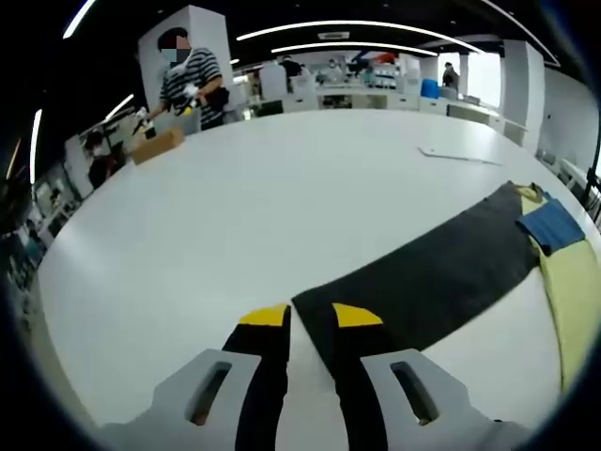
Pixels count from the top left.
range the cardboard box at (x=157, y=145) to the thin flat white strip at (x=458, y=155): 124 cm
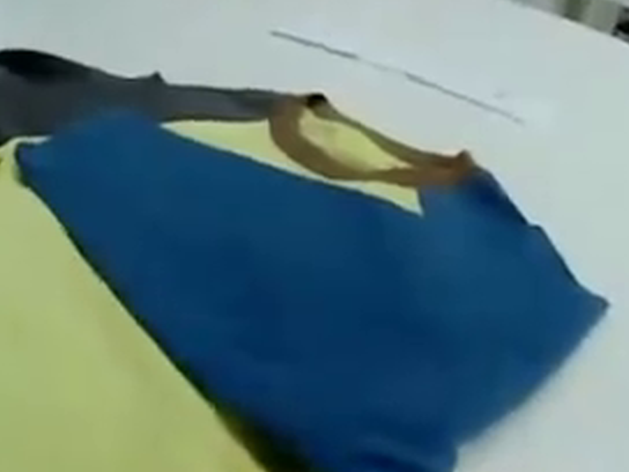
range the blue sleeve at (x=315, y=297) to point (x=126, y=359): 7 cm
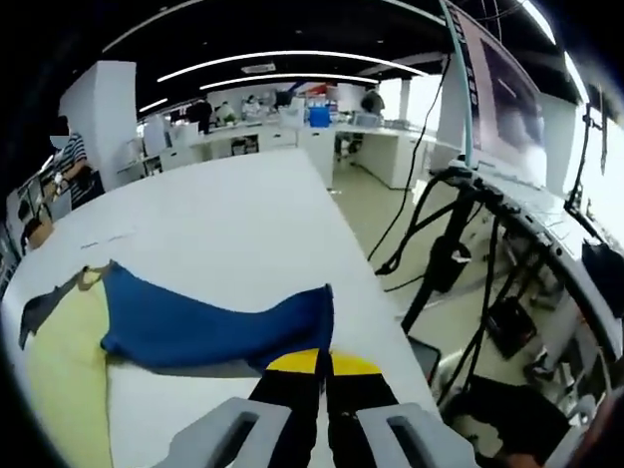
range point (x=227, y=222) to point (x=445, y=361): 113 cm
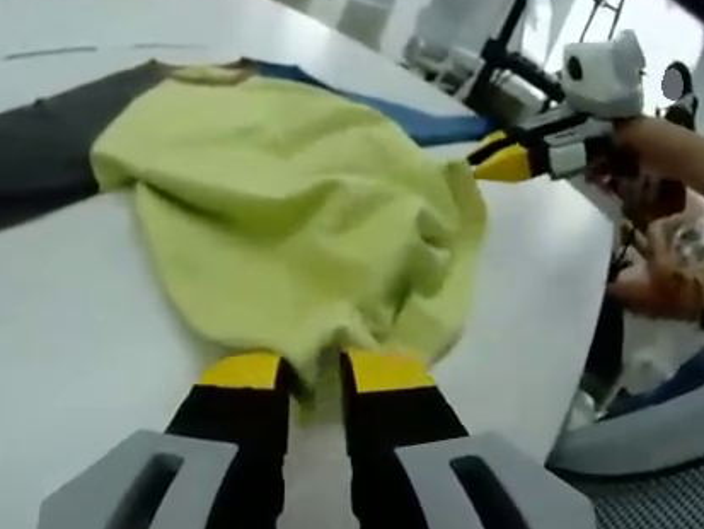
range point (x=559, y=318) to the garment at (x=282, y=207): 23 cm
